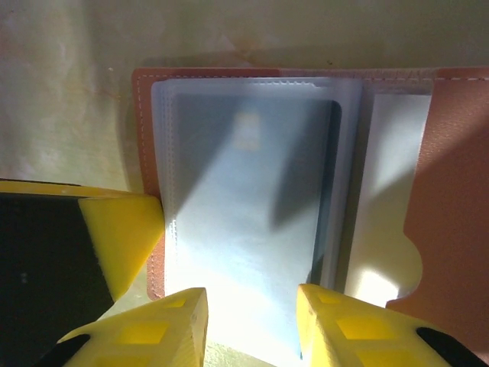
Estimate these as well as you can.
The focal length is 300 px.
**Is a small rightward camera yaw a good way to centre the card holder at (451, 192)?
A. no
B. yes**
B.

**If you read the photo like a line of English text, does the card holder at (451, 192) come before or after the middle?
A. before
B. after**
B.

